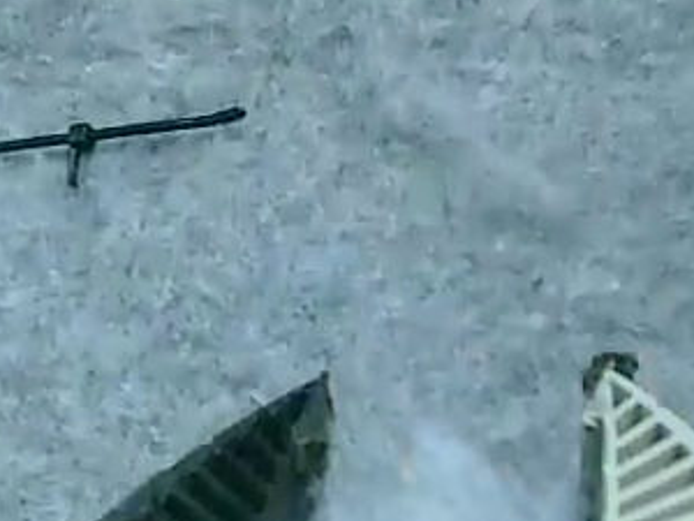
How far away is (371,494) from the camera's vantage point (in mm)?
190

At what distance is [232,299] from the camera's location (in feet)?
0.66

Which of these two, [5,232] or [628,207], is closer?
[628,207]

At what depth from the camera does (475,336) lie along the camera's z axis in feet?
0.63

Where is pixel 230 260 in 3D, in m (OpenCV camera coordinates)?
(-0.023, 0.000, 0.202)

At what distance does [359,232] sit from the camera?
0.649ft

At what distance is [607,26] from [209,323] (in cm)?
9.4

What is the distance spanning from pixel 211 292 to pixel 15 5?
0.249 feet

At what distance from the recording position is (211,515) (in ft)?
0.36

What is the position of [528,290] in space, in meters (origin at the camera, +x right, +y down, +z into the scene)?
(0.033, 0.005, 0.190)

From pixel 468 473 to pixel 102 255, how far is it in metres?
0.08

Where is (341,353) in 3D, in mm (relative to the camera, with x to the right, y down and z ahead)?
(-1, 17, 195)

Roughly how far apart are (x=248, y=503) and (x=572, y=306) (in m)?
0.09

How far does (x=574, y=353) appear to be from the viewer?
0.19m

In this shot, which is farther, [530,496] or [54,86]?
[54,86]

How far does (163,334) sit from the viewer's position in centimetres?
20.2

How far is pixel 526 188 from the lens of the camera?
19.3cm

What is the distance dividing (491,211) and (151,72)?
0.07 meters

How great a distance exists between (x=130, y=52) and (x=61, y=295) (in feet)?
0.17

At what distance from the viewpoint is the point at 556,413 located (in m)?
0.19
